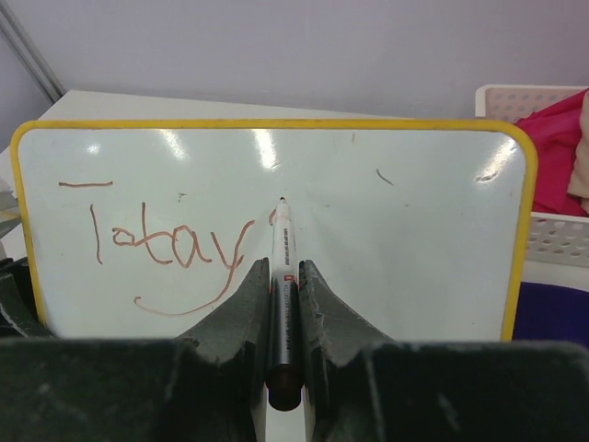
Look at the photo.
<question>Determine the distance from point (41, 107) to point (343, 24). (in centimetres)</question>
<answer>65.8cm</answer>
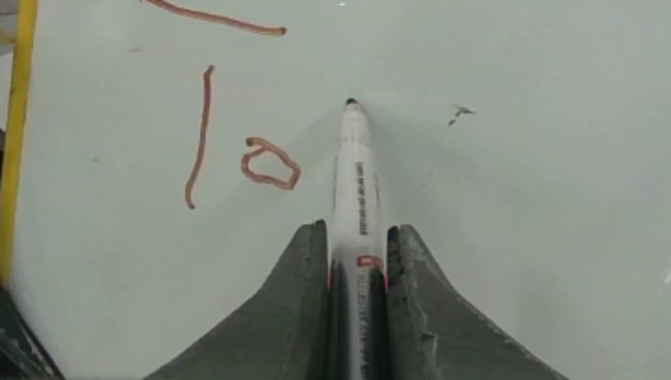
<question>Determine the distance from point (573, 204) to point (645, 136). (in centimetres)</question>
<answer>2.5cm</answer>
